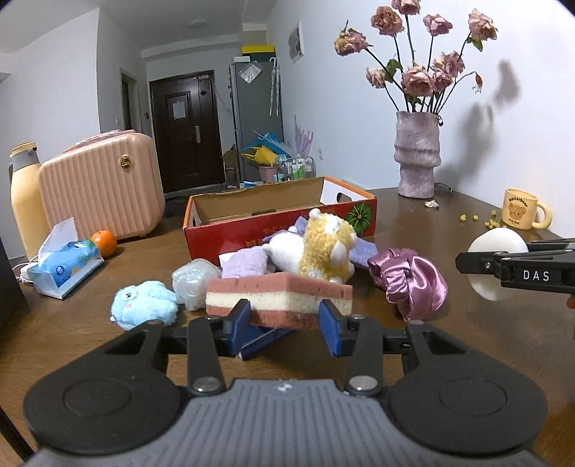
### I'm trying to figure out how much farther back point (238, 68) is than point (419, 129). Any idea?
78.6 inches.

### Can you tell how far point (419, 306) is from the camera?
9.7 inches.

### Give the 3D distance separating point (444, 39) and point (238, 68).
103.2 inches.

